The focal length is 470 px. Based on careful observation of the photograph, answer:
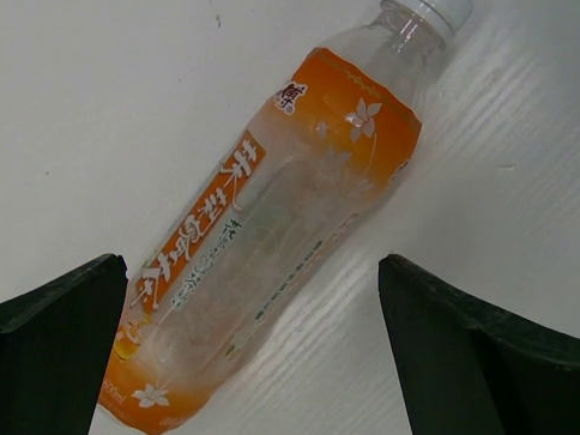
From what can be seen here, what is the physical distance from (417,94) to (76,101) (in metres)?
0.186

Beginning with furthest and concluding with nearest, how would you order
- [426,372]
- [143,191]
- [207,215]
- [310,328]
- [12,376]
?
[143,191], [310,328], [207,215], [426,372], [12,376]

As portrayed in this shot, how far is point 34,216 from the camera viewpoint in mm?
273

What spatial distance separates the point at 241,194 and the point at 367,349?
0.101m

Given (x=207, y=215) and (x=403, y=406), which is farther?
(x=403, y=406)

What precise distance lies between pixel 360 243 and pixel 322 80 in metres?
0.087

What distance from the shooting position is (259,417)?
9.36 inches

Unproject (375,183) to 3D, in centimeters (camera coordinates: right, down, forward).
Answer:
(3.0, -1.2, 16.9)

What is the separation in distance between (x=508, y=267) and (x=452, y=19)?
0.339ft

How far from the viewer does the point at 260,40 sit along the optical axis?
22.6cm

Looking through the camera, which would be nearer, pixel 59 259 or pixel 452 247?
pixel 452 247

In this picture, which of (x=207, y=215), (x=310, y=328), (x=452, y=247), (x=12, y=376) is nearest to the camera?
(x=12, y=376)

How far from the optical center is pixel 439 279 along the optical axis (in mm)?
114

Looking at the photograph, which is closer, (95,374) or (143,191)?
(95,374)

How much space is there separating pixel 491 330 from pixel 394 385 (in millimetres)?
146

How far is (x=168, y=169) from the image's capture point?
0.245 meters

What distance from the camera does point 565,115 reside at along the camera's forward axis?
0.192m

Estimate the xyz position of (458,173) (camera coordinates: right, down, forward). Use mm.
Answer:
(72, -19, 205)

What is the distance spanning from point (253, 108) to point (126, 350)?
12.5 cm

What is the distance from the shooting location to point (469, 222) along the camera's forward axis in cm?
20.5

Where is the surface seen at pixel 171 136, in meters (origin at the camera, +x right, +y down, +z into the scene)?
(-0.062, -0.043, 0.243)

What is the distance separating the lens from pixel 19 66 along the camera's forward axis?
0.271m

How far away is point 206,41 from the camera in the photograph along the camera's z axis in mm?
235
